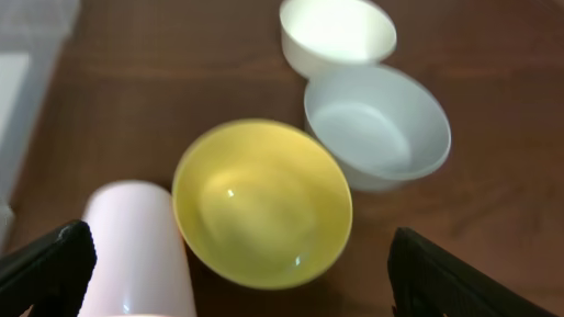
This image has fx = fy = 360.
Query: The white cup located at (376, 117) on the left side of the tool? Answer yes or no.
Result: No
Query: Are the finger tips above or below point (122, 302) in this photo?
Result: Above
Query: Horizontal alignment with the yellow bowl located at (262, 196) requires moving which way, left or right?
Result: Right
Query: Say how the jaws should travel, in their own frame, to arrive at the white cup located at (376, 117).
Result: 13.3 cm to the right, then 6.5 cm down, then 24.1 cm forward
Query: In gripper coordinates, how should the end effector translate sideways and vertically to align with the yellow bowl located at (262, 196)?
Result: 2.0 cm to the right, then 9.8 cm down
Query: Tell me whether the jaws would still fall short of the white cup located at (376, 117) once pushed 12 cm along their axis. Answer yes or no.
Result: Yes
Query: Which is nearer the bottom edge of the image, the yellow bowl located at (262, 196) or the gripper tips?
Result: The gripper tips
